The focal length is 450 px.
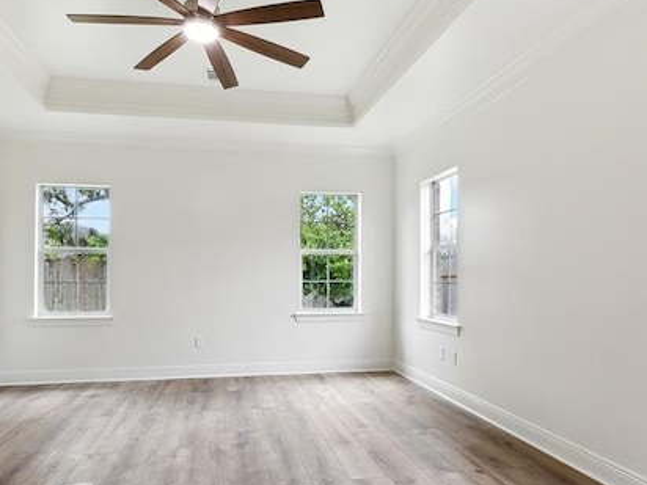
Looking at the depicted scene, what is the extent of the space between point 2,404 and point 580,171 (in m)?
4.84

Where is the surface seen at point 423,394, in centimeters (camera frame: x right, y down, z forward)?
(94, 146, 429)

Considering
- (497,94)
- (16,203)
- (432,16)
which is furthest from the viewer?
(16,203)

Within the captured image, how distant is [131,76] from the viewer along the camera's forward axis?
3.99m

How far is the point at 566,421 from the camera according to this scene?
2.81 m

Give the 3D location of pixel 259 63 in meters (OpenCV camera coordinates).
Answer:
(-0.54, -1.48, 3.82)

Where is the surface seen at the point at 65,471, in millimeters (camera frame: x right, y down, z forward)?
(-1525, 1351, 2454)

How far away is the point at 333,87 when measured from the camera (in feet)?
14.4

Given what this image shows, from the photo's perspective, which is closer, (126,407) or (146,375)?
(126,407)

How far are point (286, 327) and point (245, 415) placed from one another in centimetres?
165

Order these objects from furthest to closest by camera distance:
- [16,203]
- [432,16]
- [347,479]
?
[16,203]
[432,16]
[347,479]

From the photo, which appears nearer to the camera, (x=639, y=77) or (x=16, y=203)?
(x=639, y=77)

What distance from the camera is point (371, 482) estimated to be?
2.44 meters

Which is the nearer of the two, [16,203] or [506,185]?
[506,185]

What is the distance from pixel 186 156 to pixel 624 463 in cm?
459

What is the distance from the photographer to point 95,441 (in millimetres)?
2925

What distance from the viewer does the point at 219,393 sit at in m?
4.25

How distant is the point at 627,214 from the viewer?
2493 millimetres

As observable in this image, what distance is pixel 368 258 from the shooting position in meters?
5.47

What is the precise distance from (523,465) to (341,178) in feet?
11.8

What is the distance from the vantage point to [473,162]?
3.93 metres

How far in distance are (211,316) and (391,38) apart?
328cm

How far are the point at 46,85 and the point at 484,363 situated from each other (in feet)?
14.6
